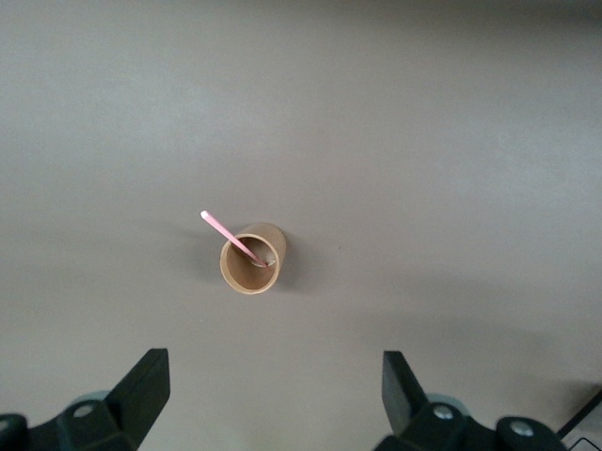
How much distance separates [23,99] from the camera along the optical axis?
1.913 feet

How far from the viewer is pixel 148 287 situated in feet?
2.051

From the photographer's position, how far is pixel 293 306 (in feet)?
2.038

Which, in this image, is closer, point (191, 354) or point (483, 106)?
point (483, 106)

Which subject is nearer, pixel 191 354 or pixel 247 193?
pixel 247 193

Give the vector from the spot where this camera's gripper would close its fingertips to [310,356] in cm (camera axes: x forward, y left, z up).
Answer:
(47.0, -2.4, -16.7)

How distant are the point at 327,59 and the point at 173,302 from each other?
0.473 metres

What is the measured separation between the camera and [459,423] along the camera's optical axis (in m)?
0.100

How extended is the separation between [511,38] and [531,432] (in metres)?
0.621

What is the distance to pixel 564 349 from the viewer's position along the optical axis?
0.617 metres

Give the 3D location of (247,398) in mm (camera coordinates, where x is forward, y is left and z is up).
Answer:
(650, 100, -309)

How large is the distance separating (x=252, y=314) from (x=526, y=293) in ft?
1.518

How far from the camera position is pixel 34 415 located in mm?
669

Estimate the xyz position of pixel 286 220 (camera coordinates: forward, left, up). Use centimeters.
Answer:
(59.9, 2.8, 1.1)

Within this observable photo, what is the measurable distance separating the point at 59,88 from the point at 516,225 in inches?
30.35

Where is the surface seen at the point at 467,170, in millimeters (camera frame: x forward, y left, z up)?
(577, -262, 90)

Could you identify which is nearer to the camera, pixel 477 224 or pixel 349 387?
pixel 477 224

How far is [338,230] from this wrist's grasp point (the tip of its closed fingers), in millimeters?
443

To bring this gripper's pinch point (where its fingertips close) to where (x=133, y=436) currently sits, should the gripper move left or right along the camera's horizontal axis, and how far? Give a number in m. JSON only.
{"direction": "left", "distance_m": 0.045}

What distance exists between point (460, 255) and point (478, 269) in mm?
39

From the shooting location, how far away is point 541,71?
55.1 centimetres

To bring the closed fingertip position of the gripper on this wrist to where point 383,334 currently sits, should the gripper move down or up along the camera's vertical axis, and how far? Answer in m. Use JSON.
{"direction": "down", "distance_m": 0.126}

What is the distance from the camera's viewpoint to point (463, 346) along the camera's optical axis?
622 mm

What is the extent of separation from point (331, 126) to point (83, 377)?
625mm

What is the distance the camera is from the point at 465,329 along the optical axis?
61.7 centimetres
